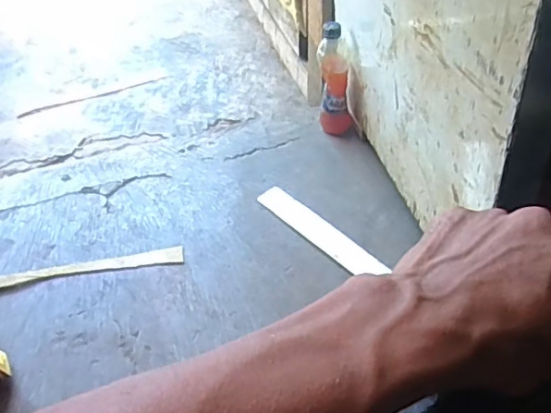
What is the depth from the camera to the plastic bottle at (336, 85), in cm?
107.9
